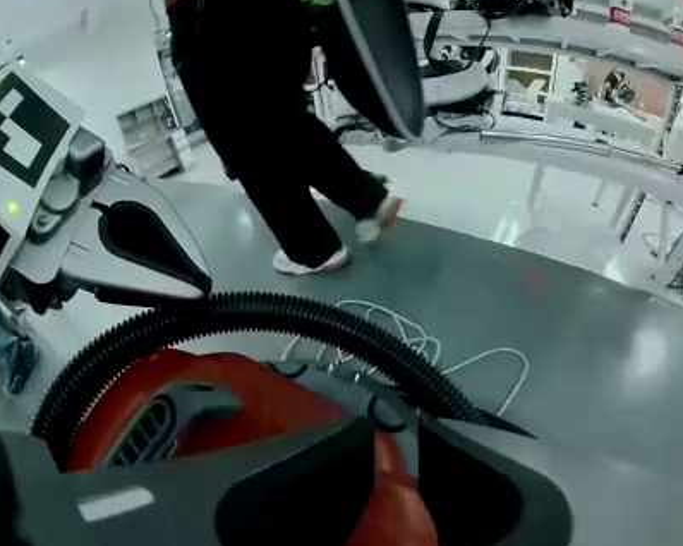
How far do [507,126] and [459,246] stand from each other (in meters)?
0.475

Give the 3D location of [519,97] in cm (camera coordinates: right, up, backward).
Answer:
(295.1, 320.8, -343.1)

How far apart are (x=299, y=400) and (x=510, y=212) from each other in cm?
143.8

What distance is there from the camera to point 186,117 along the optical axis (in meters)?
4.657

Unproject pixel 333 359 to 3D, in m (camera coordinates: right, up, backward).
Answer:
(-0.023, -0.214, -0.630)

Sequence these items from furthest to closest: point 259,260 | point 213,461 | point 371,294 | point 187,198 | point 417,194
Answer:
point 187,198 > point 417,194 > point 259,260 > point 371,294 > point 213,461

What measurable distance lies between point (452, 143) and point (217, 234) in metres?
1.148

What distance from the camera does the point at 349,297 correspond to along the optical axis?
78.9 centimetres

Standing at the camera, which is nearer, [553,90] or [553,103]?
[553,103]

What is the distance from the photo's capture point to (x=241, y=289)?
0.936 meters

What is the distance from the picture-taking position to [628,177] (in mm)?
450

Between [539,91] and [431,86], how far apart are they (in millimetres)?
4778

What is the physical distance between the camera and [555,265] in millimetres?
704

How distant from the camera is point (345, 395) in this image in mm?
222

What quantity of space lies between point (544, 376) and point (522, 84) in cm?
567.7

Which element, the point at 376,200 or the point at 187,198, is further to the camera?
the point at 187,198

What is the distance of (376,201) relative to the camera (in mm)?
786

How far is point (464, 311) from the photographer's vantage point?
656 mm

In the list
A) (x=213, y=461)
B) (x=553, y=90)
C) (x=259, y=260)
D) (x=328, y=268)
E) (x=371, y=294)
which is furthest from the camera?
(x=553, y=90)

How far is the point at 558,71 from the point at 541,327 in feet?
17.876

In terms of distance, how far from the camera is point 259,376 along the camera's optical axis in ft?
0.587

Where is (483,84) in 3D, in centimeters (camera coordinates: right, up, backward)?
(47.2, 69.2, -73.4)

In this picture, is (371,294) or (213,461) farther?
(371,294)
